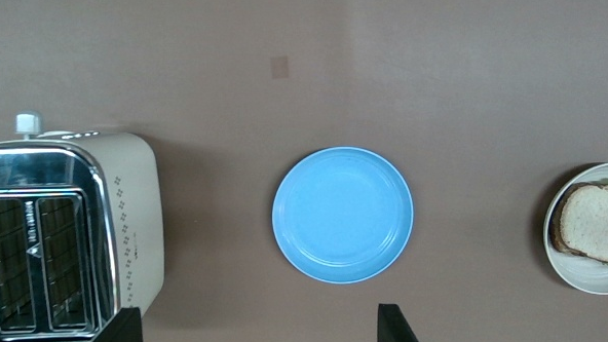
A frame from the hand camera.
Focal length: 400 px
I'm aiming for the blue plate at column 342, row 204: left or right from here? -> Right, as far as I can tell.
Are my finger tips less than 700 mm off from the toaster? -> Yes
